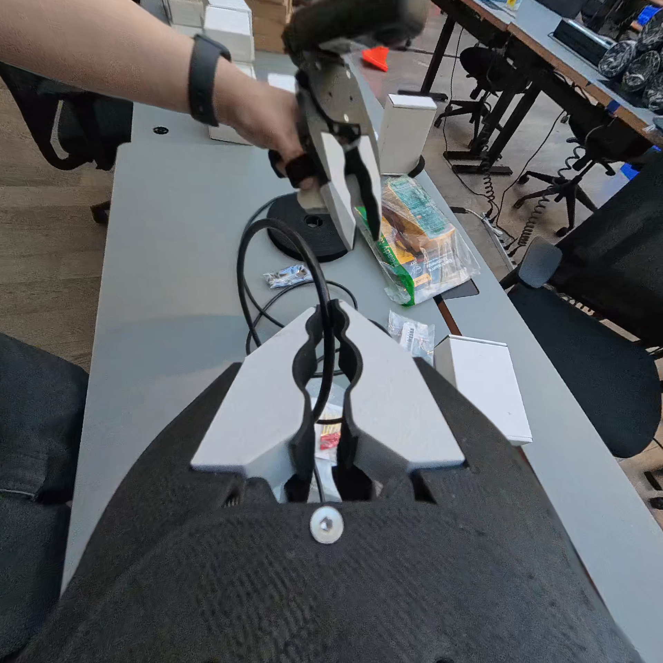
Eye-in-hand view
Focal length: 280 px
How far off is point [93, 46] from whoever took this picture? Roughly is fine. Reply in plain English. The depth at point [93, 46] is 22 centimetres.
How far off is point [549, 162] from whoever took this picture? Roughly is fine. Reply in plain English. The depth at point [549, 162] is 262 centimetres.
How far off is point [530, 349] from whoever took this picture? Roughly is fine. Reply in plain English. The depth at point [530, 349] is 54 centimetres.
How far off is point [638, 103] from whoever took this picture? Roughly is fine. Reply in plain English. The depth at point [638, 103] is 120 centimetres.
